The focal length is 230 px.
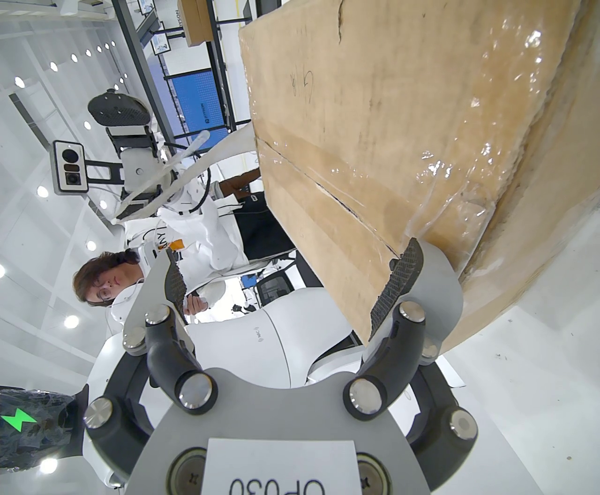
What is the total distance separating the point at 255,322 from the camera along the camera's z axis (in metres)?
0.561

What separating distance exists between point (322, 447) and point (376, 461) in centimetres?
1.2

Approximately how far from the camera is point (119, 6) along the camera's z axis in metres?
0.856

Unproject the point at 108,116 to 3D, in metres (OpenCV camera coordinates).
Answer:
(-0.188, -0.130, 0.225)

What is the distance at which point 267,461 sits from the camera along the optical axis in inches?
1.87

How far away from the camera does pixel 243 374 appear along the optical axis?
0.479 metres

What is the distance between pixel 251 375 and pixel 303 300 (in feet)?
0.683

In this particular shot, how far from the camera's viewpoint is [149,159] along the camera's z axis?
27.5 centimetres

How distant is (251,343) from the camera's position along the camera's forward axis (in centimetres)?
51.6

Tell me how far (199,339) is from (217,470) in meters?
0.554

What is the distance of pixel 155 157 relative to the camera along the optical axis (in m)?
0.282

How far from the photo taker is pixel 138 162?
0.894 ft

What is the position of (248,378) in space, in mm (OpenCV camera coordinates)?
(-85, 296, 477)

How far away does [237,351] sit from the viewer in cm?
50.6

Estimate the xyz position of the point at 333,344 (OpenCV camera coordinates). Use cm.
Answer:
(10.3, 23.9, 50.6)
